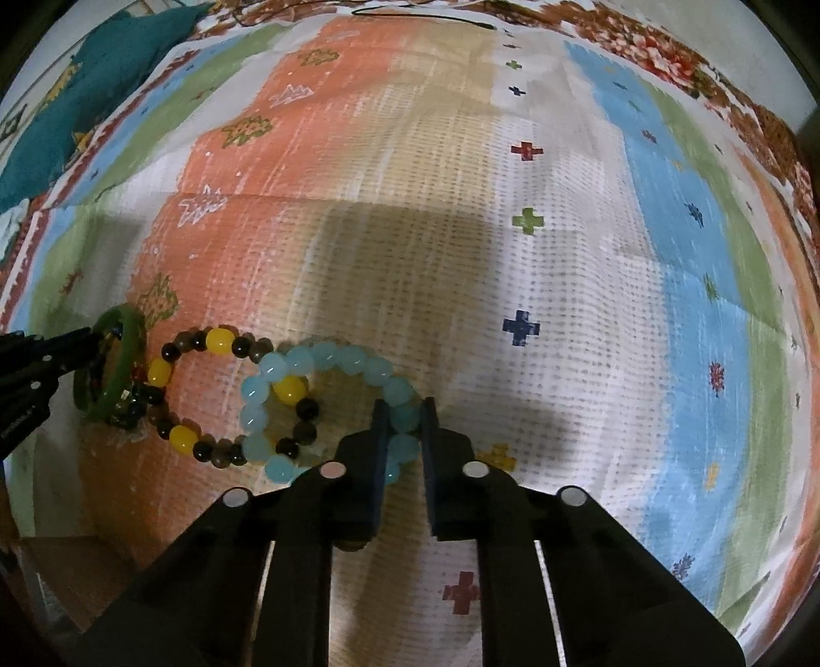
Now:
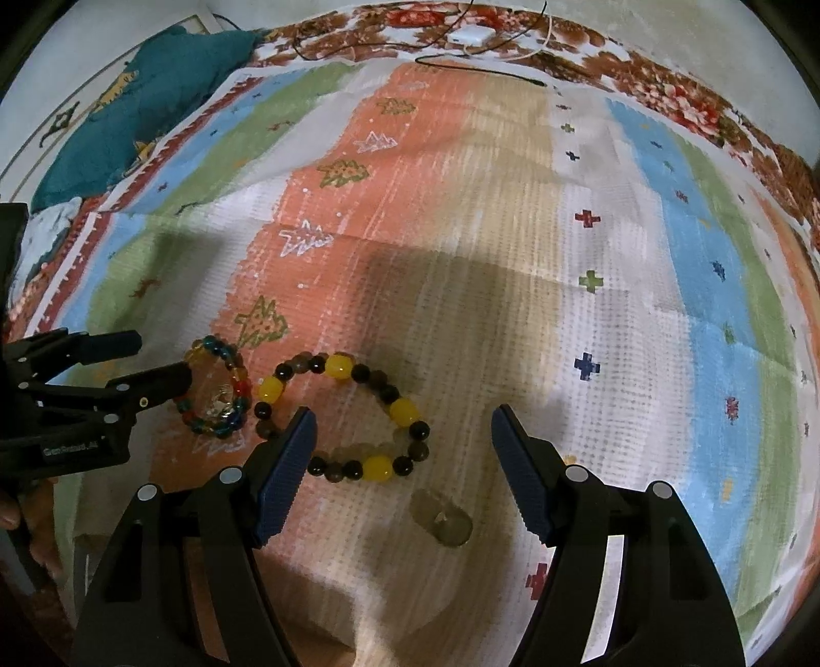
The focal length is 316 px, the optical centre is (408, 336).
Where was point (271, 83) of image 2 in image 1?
[206, 53]
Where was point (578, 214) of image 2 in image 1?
[515, 147]
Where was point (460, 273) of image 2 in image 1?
[359, 221]
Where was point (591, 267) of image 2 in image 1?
[529, 204]
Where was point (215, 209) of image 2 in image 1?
[127, 188]
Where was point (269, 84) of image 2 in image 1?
[204, 55]
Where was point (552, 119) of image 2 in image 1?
[497, 57]
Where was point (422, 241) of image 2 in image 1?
[319, 190]
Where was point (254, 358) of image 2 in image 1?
[150, 341]
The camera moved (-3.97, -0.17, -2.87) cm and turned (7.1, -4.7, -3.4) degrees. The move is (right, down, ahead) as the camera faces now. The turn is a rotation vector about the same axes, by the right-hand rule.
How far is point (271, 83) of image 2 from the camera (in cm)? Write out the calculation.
Match in image 1: (206, 53)
Lens distortion: too large to triangulate
Depth by eye ≈ 38.0 cm
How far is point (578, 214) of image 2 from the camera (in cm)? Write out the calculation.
Match in image 1: (515, 147)
Lens distortion: too large to triangulate
Depth by eye ≈ 19.8 cm
